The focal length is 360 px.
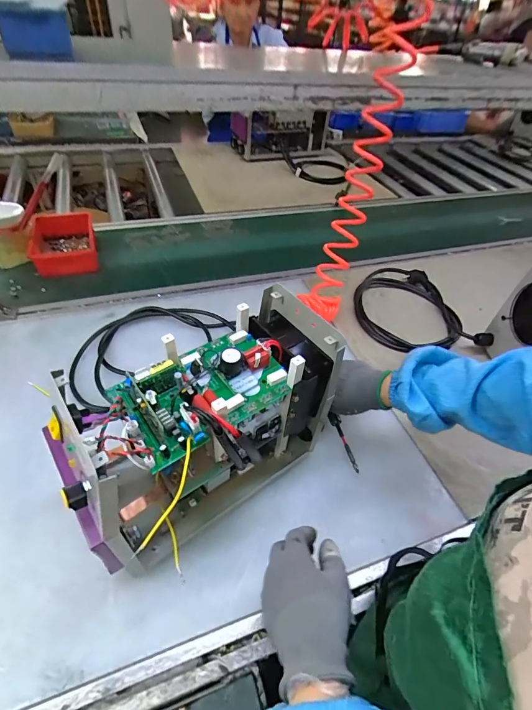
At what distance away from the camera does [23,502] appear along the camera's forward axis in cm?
49.3

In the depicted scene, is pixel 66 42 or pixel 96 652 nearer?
pixel 96 652

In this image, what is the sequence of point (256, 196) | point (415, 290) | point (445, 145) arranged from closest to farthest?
point (415, 290)
point (256, 196)
point (445, 145)

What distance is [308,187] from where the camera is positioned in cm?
132.6

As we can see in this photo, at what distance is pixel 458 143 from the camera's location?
172.3 cm

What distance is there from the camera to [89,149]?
4.644 feet

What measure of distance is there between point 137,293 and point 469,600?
0.79 metres

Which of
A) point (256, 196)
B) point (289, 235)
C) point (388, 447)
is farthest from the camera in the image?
point (256, 196)

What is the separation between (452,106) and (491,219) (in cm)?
55.8

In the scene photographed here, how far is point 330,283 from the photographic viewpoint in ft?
2.44

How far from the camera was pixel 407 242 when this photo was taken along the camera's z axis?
1071 millimetres

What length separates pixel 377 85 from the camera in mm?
627

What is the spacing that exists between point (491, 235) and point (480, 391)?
3.009ft

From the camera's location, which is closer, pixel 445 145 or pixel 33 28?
pixel 33 28

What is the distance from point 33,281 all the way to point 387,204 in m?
1.09

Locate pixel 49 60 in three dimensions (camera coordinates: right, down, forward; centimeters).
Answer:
(-31.8, -43.3, 52.6)

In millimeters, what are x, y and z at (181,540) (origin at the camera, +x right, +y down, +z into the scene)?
(-106, 232, 447)

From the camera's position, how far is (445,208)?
1.22 meters

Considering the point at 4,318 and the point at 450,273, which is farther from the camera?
the point at 450,273

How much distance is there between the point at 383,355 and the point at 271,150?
1138 mm

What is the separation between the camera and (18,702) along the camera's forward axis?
353mm

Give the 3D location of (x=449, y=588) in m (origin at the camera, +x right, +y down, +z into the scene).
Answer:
(0.130, 0.165, 0.254)

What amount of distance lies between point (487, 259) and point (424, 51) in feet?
1.75
